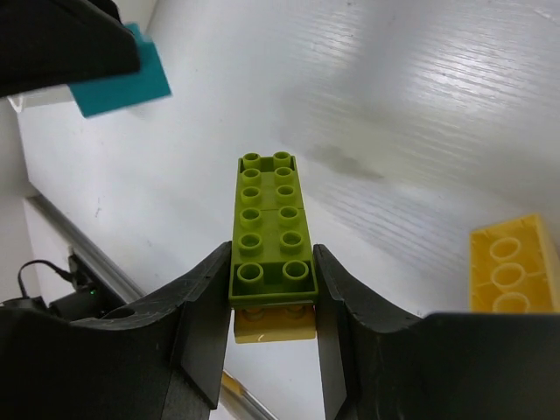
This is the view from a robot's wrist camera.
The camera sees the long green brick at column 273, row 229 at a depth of 0.140 meters.
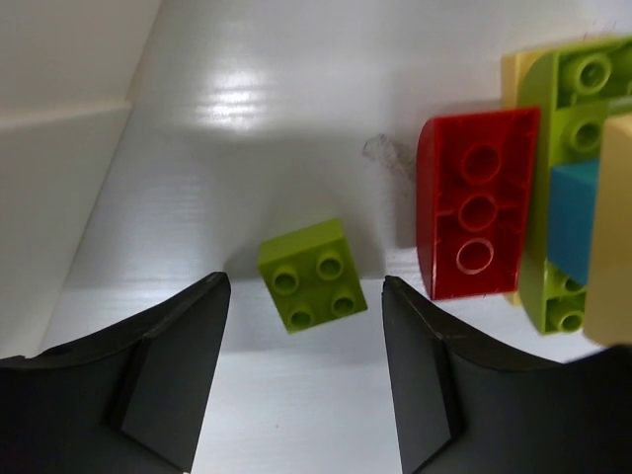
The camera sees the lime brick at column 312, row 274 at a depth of 0.135 meters.
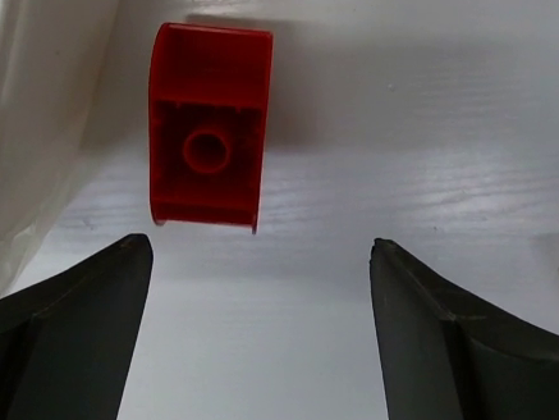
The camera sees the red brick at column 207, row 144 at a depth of 0.144 meters.
